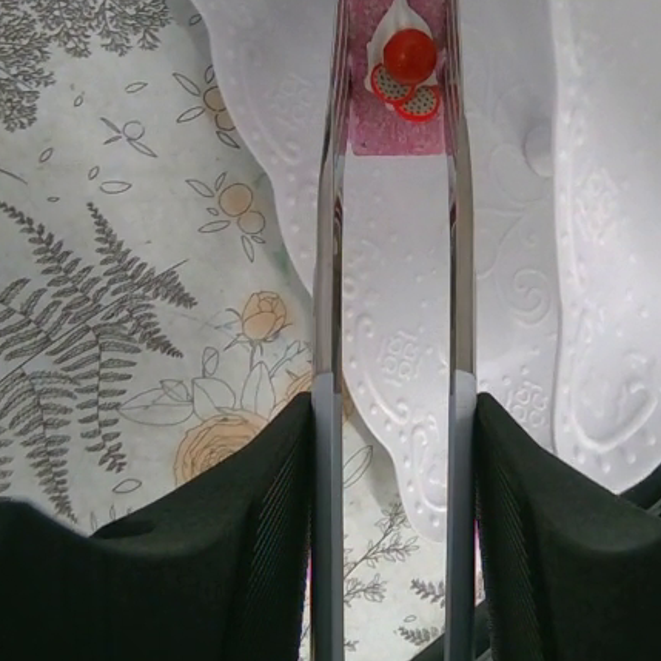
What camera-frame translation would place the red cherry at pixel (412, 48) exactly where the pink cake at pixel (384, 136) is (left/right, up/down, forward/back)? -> 7 mm to the left / 15 mm down / 16 mm forward
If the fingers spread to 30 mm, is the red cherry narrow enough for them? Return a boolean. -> True
